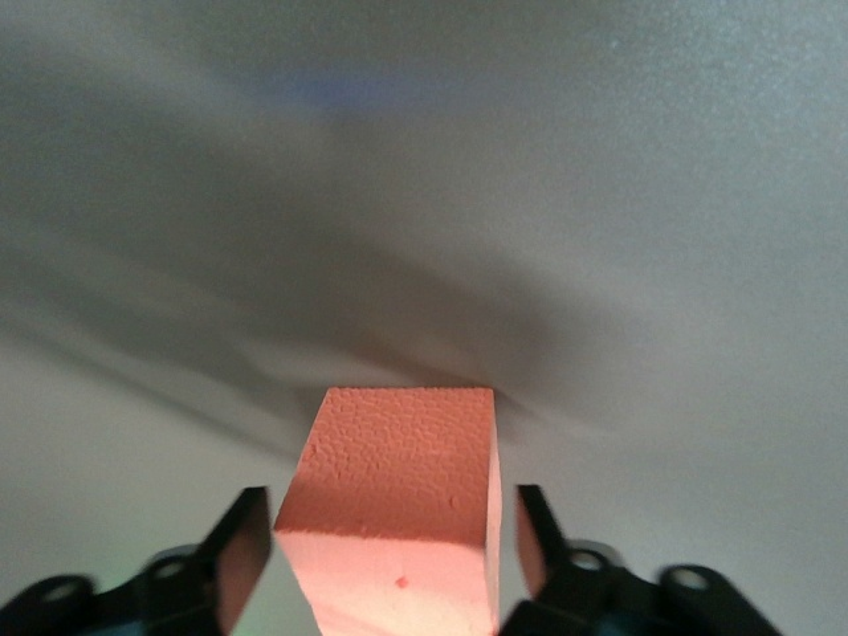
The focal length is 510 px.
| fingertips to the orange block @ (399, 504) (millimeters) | 29 |
